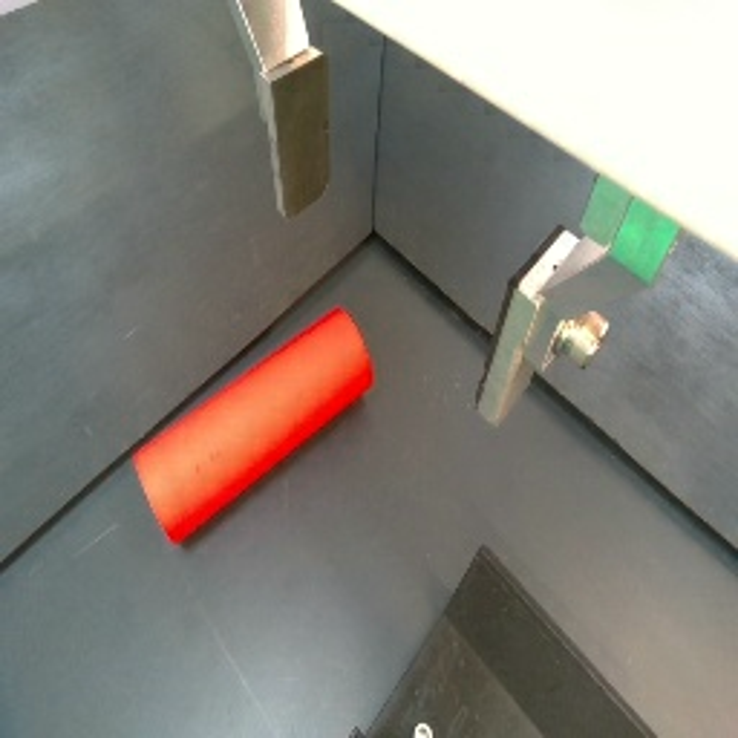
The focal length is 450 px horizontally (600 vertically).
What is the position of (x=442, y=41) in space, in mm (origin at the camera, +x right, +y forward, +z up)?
(14, 76, 42)

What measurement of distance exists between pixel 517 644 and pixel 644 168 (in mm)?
226

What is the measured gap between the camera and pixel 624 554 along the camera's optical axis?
285 mm

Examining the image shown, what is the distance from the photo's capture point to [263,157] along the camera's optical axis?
35.3 cm

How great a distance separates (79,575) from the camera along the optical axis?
0.283 meters

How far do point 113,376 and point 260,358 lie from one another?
0.104 m

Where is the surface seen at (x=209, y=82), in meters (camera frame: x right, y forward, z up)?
(-0.111, 0.329, 0.160)

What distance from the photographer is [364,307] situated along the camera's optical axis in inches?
14.98

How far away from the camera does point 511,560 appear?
28.5 cm

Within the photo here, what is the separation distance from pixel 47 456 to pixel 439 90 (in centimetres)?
35.6

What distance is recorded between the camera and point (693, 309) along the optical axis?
11.32 inches

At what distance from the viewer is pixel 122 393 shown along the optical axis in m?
0.310

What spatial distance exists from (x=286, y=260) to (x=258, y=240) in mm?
26

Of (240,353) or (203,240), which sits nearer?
(203,240)

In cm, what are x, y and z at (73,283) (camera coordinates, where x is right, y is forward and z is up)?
(-18.7, 29.2, 4.3)

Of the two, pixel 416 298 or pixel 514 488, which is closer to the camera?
pixel 514 488

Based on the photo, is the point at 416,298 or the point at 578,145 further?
the point at 416,298

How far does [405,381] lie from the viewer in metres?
0.347

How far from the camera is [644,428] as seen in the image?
301mm

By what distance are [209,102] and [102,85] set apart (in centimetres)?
6.9

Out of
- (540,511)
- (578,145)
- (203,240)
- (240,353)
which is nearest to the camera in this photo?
(578,145)

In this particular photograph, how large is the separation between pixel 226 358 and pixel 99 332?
0.086 meters

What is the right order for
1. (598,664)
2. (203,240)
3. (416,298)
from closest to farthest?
(598,664), (203,240), (416,298)
